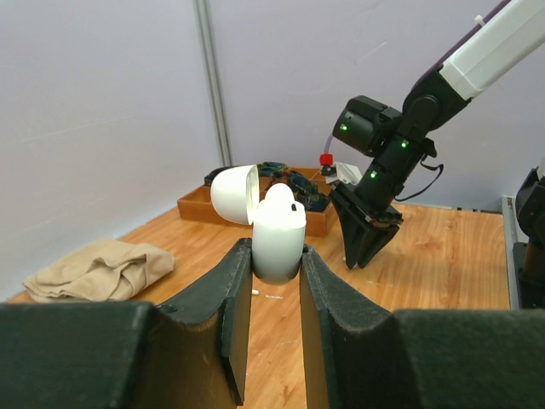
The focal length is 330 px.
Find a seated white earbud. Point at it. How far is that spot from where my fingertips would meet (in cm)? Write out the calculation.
Where the fingertips would meet: at (276, 249), depth ≈ 14.9 cm
Seated white earbud: at (278, 217), depth ≈ 12.2 cm
Ahead = object depth - fingertip depth = 12.2 - 14.9 = -2.7 cm
Right of the fingertips ≈ 0.1 cm
Down from the fingertips ≈ -1.5 cm
Total distance = √(ahead² + right² + down²) = √((-2.7)² + 0.1² + (-1.5)²) = 3.1 cm
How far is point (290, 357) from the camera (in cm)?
38.6
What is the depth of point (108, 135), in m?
0.70
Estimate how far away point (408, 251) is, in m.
0.56
